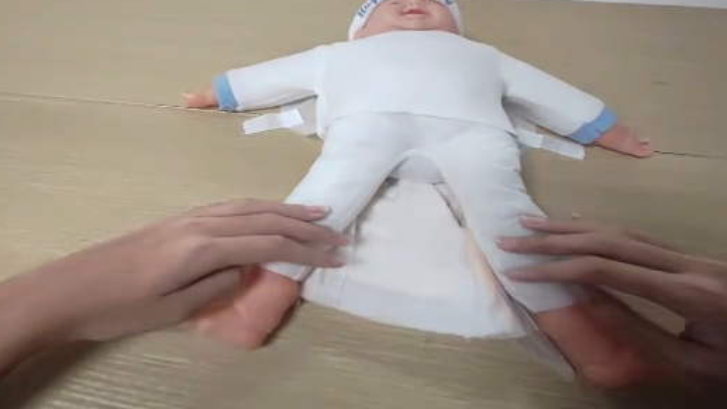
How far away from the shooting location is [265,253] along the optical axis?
0.284m

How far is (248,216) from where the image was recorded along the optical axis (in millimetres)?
299

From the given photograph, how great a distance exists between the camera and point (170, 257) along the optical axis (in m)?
0.261

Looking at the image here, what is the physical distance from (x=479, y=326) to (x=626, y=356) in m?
0.082

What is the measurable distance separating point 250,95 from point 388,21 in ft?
0.566

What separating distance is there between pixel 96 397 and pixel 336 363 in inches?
5.86

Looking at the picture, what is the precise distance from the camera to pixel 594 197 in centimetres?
44.7

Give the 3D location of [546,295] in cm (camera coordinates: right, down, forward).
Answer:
(11.1, 6.9, 33.7)

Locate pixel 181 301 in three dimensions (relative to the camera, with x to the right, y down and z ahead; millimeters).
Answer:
(-104, 71, 273)

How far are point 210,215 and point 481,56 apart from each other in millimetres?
304

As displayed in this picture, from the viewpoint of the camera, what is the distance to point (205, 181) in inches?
15.74

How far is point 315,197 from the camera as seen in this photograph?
1.115 ft

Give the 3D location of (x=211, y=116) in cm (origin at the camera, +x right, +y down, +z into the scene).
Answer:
(-15.7, -11.6, 43.7)

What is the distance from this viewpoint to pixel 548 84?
42.5 cm

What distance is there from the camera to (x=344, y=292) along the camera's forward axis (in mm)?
340

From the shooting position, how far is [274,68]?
0.418 meters
